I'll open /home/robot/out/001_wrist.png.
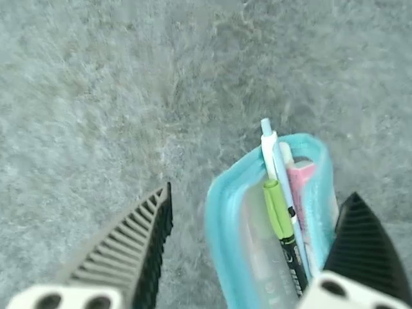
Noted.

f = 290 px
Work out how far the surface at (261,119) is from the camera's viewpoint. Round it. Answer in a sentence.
The camera is separated from the surface at (261,119) by 20cm.
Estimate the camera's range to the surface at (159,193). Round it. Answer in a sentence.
Relative to the camera, the surface at (159,193) sits at a depth of 12cm.
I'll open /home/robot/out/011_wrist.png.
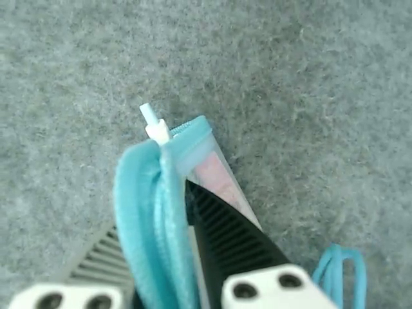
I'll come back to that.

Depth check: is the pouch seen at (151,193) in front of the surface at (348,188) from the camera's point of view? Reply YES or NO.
YES
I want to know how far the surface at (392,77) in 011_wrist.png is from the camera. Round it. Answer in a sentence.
The surface at (392,77) in 011_wrist.png appears at a camera distance of 17cm.
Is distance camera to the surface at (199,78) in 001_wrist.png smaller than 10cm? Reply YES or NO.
NO
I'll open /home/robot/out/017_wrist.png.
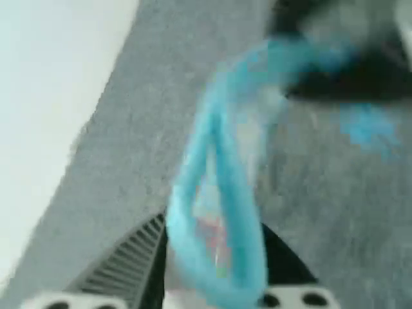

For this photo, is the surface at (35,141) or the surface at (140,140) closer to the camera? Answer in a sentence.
Comparing the surface at (35,141) and the surface at (140,140), the smaller distance from the camera belongs to the surface at (140,140).
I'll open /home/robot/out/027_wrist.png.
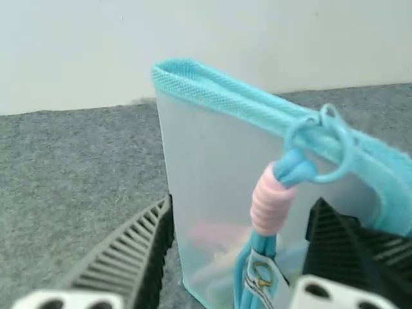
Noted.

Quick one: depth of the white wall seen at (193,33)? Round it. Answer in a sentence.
The camera sees the white wall seen at (193,33) at a depth of 42cm.
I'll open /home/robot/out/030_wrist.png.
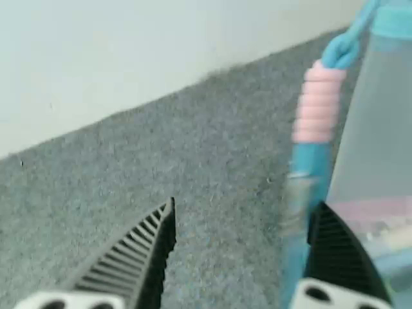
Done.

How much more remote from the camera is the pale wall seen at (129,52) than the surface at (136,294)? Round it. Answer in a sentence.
The pale wall seen at (129,52) sits deeper in the scene than the surface at (136,294), by 30cm.
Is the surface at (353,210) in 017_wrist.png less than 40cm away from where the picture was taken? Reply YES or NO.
YES
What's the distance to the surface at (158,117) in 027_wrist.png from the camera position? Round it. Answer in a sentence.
The distance between the lens and the surface at (158,117) in 027_wrist.png is 39cm.
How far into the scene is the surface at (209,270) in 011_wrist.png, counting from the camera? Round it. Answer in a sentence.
The surface at (209,270) in 011_wrist.png is at a depth of 9cm.
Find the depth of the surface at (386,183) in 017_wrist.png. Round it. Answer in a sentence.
From the lens, the surface at (386,183) in 017_wrist.png is about 24cm away.
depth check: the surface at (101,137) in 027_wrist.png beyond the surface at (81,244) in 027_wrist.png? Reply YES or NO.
YES
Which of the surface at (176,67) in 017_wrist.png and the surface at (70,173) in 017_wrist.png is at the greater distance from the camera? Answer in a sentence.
Measured from the camera, the farther of the surface at (176,67) in 017_wrist.png and the surface at (70,173) in 017_wrist.png is the surface at (70,173) in 017_wrist.png.
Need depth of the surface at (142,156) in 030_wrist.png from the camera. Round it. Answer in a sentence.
The surface at (142,156) in 030_wrist.png has a depth from the camera of 33cm.
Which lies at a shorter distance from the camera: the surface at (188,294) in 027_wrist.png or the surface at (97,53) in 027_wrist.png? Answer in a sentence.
Of the surface at (188,294) in 027_wrist.png and the surface at (97,53) in 027_wrist.png, the camera is closer to the surface at (188,294) in 027_wrist.png.
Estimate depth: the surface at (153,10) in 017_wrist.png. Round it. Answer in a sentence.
The image puts the surface at (153,10) in 017_wrist.png at a depth of 41cm.
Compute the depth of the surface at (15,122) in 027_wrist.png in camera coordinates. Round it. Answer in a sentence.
From the lens, the surface at (15,122) in 027_wrist.png is about 37cm away.
